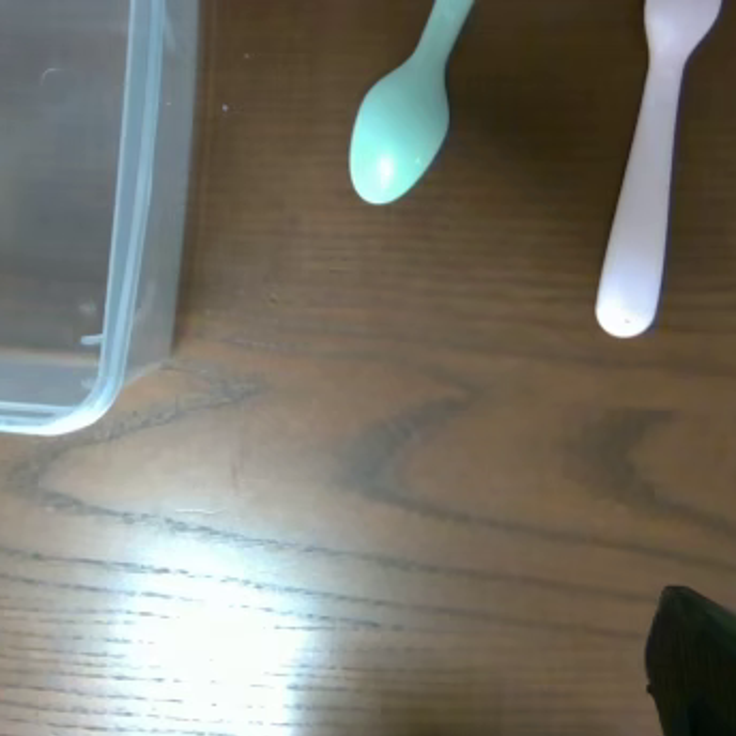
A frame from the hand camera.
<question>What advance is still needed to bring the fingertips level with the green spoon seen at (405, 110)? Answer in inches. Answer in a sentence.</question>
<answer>The green spoon seen at (405, 110) lies ahead of the gripper tips, along the gripper axis, by 7.9 in.</answer>
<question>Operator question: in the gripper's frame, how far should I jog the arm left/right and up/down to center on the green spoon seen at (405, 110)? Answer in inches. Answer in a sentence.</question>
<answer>To line the gripper up with the green spoon seen at (405, 110) in its own frame, it should move 1.4 in right and 2.2 in up.</answer>
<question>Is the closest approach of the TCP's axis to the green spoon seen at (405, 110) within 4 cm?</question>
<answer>no</answer>
